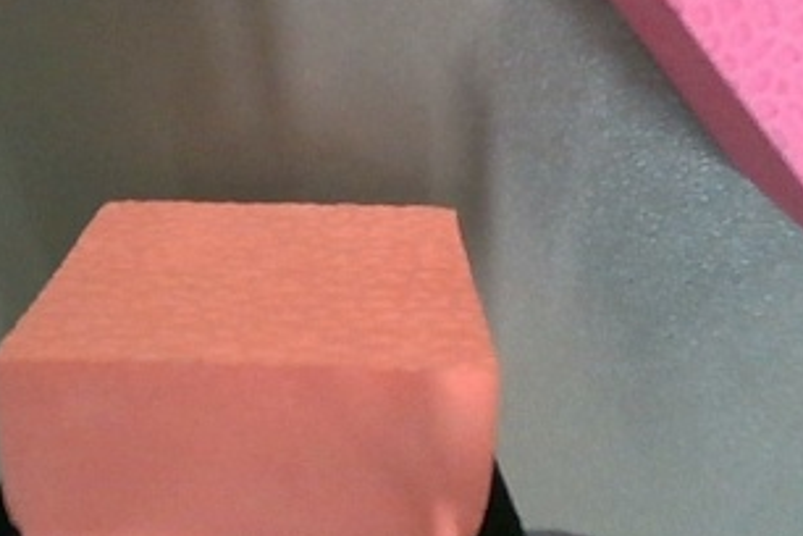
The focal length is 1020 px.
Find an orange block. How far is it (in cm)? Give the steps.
Location: (247, 398)
Edges: (3, 471), (489, 471)
Size in the image = 489 - 3 = 486 px
Actual size ≈ 5.5 cm
Distance from the camera = focal length × actual size / size in the image = 1020 × 5.5 / 486 = 11.5 cm
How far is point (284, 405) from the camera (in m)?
0.112
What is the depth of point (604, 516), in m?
0.187
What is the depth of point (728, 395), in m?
0.181
